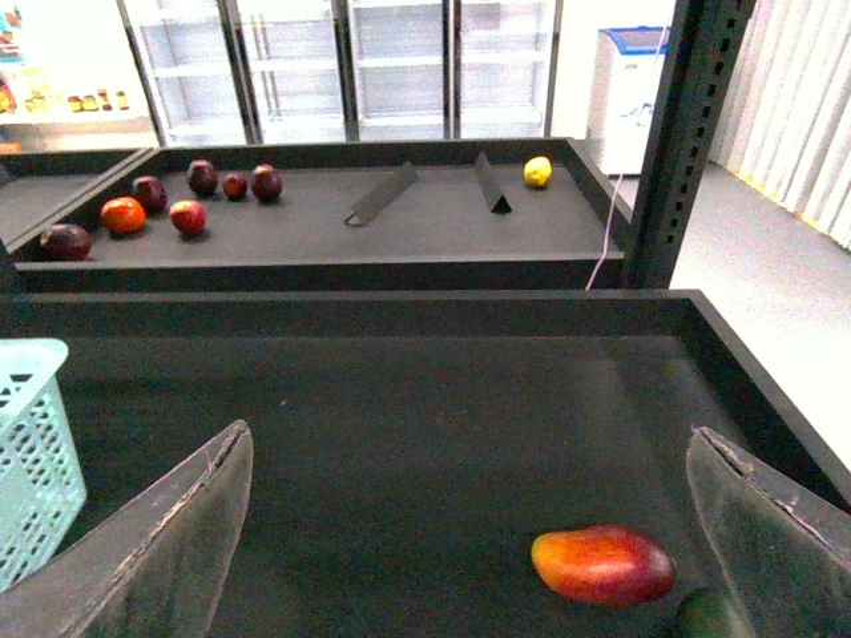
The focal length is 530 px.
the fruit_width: 6.7 cm
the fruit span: 12.2 cm
